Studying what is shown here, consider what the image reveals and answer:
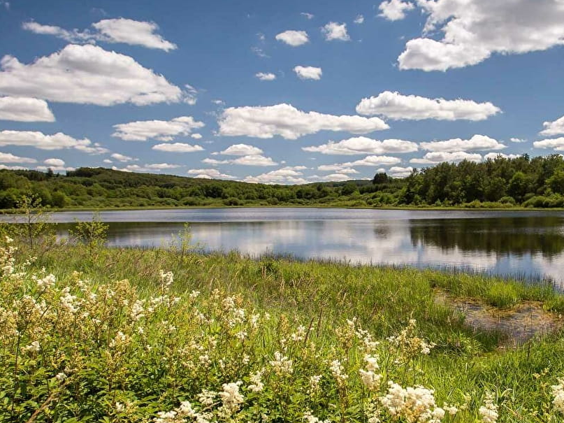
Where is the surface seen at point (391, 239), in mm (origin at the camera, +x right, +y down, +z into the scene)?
(10110, 2627, 39455)

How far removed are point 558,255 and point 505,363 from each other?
21616 millimetres

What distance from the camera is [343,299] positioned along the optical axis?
43.8 feet

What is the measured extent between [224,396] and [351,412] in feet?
3.46

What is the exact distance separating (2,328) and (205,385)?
143 centimetres

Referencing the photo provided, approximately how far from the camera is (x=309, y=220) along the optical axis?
78.8 m

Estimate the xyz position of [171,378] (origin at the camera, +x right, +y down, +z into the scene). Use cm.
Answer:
(-79, 128, 359)

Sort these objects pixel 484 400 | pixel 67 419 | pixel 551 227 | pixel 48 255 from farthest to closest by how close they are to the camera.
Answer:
pixel 551 227 → pixel 48 255 → pixel 484 400 → pixel 67 419

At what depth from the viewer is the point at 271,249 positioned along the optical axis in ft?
111

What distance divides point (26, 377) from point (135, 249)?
73.5ft

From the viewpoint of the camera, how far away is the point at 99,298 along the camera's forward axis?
471cm

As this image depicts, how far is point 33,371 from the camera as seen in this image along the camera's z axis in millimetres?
3626

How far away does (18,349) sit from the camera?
11.1ft

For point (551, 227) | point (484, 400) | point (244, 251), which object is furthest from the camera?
point (551, 227)

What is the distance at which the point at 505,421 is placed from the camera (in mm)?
3985

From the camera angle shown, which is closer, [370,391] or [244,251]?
[370,391]

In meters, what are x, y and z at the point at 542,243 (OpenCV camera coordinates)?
(19.70, 2.43, 29.99)

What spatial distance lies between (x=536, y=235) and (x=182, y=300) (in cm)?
3785

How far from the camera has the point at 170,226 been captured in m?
63.9

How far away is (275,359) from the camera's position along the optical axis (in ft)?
13.2

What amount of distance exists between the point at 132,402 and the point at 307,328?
2499mm

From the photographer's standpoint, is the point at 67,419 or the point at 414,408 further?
the point at 67,419

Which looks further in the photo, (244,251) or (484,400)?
(244,251)
